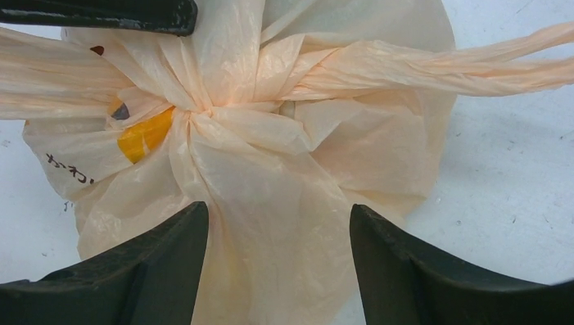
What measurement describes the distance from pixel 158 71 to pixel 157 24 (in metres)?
0.023

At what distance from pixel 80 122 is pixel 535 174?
0.952 ft

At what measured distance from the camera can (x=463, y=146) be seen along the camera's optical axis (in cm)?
26.1

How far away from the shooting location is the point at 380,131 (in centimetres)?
17.6

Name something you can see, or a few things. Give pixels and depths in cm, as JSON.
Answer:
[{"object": "knot", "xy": [211, 115], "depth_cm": 15.3}, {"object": "bag", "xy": [284, 242], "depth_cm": 17.1}]

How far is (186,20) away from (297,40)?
0.046 m

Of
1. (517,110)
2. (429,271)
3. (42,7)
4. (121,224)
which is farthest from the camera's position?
(517,110)

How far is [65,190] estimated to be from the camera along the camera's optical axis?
0.175 m

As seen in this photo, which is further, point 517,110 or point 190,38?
point 517,110

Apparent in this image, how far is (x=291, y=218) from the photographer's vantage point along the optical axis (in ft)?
0.552

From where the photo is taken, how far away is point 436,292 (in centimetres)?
6.7

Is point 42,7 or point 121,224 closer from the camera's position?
point 42,7

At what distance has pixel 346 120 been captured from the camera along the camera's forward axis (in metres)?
0.168

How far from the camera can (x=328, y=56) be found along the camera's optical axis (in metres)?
0.157

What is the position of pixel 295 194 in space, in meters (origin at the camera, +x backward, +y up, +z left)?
(-0.164, -0.015, -0.004)

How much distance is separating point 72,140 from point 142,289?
0.373ft

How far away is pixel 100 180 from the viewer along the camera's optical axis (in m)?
0.174

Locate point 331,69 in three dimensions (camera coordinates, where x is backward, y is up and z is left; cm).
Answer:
(-15.6, 4.0, -1.9)
